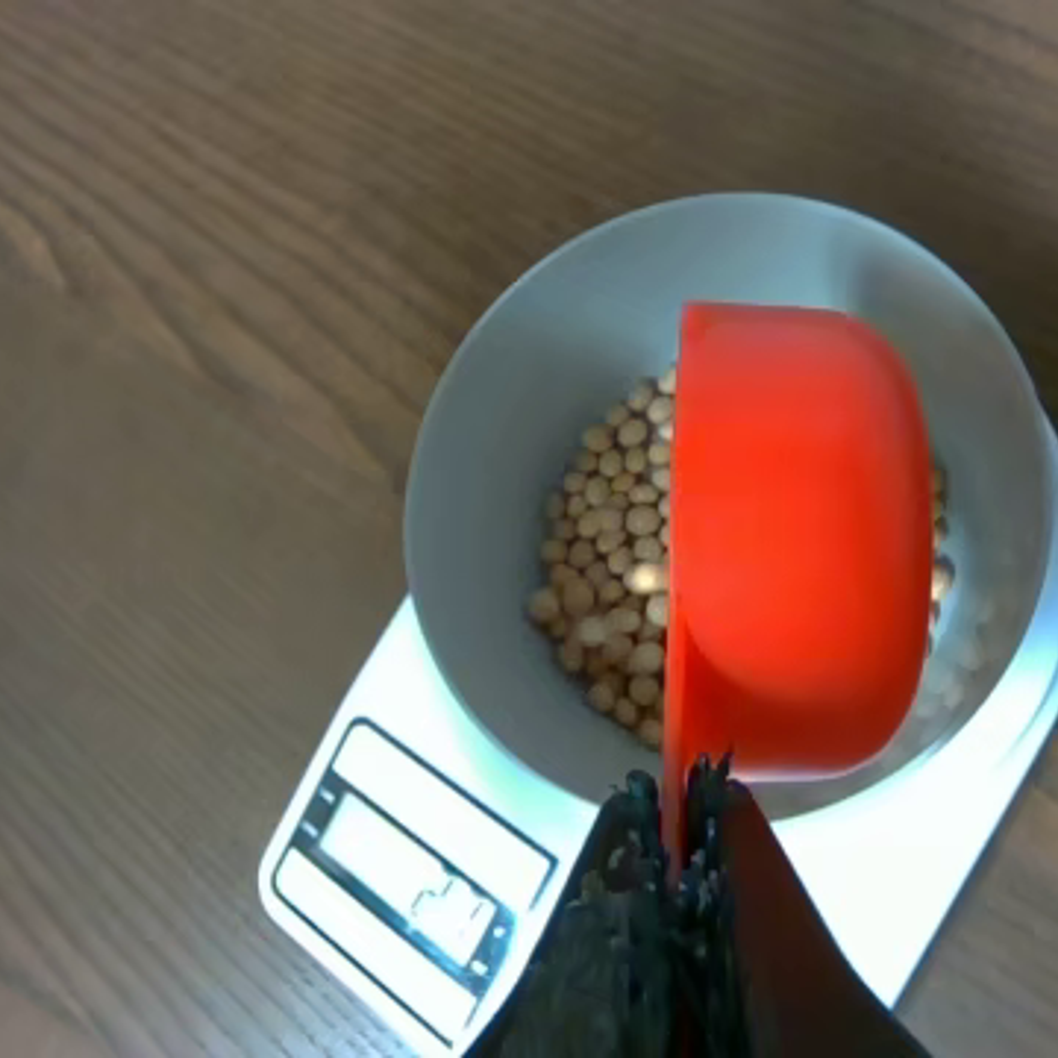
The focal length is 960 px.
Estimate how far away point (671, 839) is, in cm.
8.6
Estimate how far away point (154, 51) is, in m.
0.357
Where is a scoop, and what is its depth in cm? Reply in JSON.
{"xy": [797, 442], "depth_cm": 10.5}
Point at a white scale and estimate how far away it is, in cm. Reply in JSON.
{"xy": [427, 839], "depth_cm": 24.1}
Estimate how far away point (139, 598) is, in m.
0.306
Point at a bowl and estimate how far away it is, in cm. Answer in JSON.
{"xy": [577, 333], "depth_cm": 20.8}
